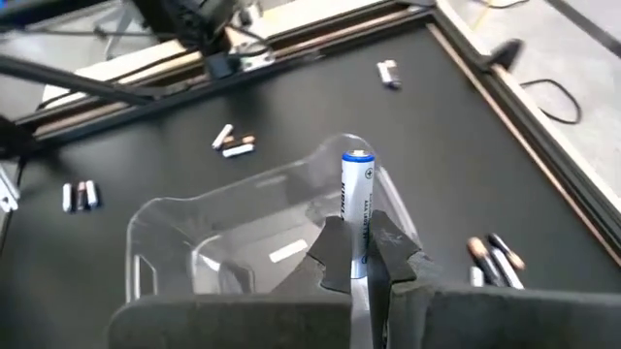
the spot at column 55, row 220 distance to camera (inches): 18.0
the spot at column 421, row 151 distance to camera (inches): 16.8
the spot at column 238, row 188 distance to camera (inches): 15.8
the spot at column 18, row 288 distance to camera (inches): 16.2
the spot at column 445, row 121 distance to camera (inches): 17.5
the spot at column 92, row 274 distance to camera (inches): 16.0
